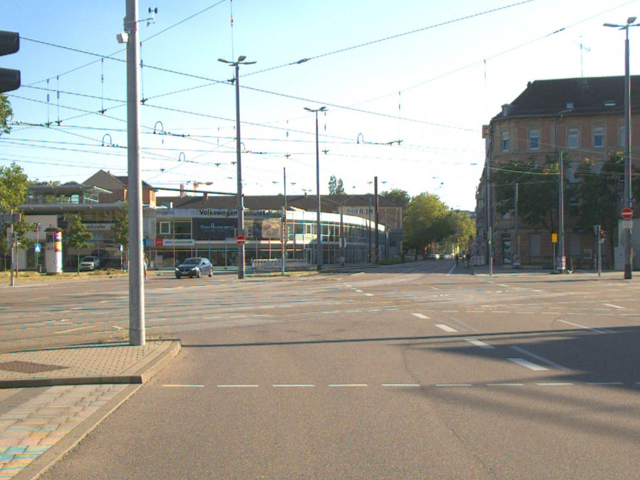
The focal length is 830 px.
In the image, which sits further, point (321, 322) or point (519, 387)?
point (321, 322)

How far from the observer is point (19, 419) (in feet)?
25.4

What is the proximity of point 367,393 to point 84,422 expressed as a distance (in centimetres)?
347

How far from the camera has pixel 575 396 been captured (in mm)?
9864

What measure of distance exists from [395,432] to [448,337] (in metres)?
9.40

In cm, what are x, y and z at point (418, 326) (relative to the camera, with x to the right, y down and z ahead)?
(226, 189, 1908)

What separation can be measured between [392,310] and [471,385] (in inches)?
495

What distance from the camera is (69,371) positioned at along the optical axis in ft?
33.9

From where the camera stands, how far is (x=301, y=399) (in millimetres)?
9300

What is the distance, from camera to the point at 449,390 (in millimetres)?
10137

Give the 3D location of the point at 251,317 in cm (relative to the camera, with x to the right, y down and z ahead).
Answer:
(-171, 186, 2075)

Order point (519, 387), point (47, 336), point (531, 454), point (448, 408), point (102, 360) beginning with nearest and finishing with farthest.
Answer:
point (531, 454), point (448, 408), point (519, 387), point (102, 360), point (47, 336)

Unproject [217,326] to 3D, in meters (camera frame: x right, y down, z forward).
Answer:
(-2.27, 1.83, 18.37)

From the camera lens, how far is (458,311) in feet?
76.0

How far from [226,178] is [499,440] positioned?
147 ft

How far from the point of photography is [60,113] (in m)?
25.2

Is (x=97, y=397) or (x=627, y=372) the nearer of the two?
(x=97, y=397)

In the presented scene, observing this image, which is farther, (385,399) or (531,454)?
(385,399)

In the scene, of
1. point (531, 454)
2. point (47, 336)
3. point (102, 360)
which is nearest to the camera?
point (531, 454)

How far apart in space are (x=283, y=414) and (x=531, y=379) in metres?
4.21

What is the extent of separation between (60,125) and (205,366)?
50.9ft

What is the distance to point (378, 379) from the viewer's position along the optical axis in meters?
10.9

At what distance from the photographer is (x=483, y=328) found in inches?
740
